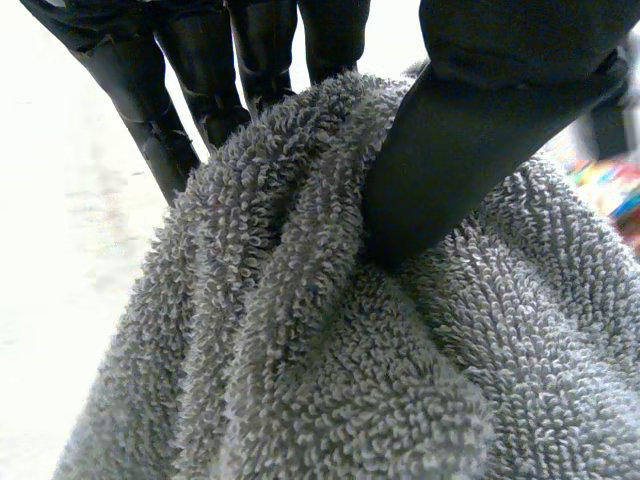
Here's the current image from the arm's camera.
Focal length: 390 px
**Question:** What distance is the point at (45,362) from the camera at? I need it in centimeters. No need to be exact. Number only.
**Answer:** 58

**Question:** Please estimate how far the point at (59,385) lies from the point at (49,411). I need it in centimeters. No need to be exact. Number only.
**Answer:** 4

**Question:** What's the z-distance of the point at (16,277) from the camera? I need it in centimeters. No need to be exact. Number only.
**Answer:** 56

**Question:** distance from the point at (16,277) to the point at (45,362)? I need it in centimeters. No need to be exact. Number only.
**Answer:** 13

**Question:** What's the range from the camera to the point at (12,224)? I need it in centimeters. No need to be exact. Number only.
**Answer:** 56

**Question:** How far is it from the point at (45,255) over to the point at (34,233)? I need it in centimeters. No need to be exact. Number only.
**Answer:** 4

